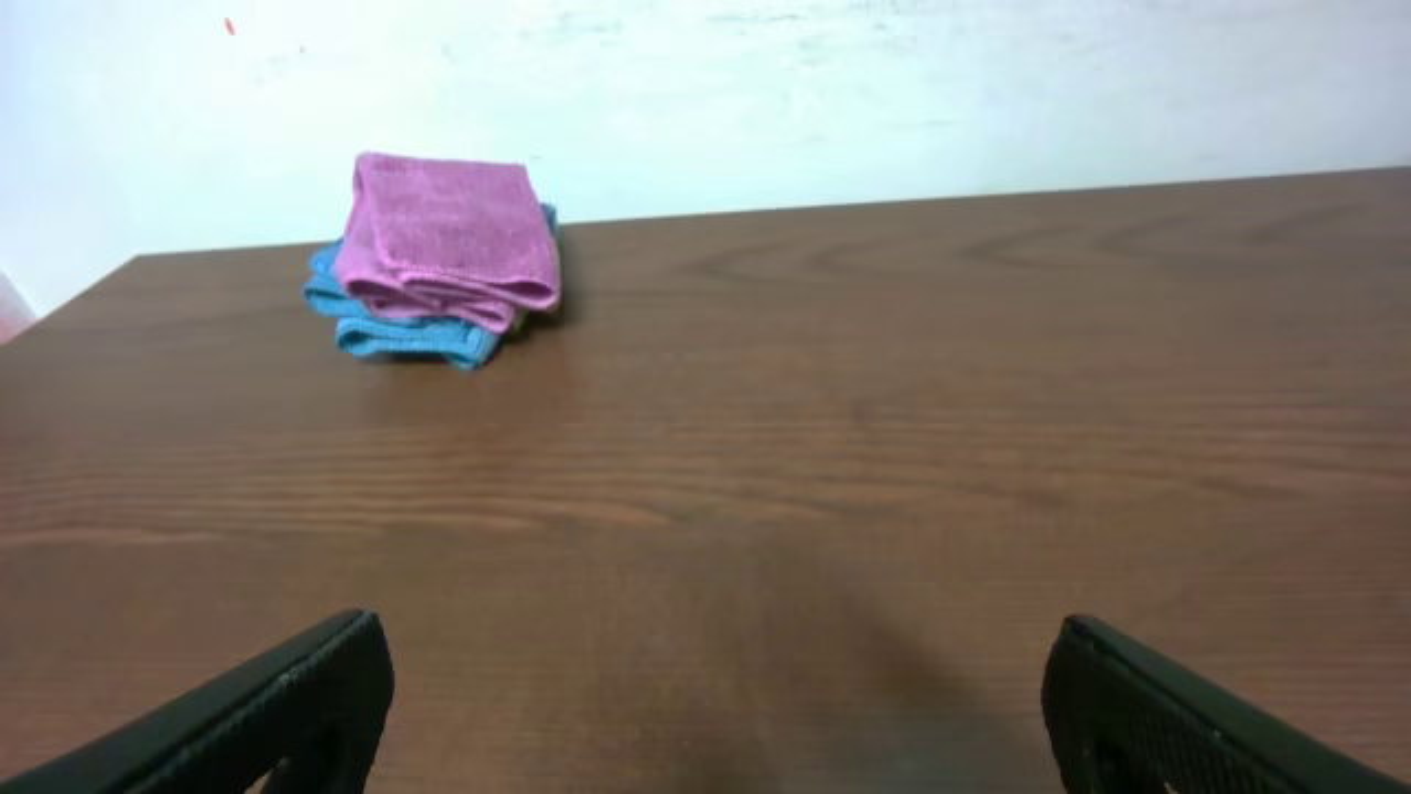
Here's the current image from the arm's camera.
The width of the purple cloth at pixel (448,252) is 0.122 m.
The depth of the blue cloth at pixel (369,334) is 0.433 m.
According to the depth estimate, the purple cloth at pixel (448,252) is 0.419 m from the camera.
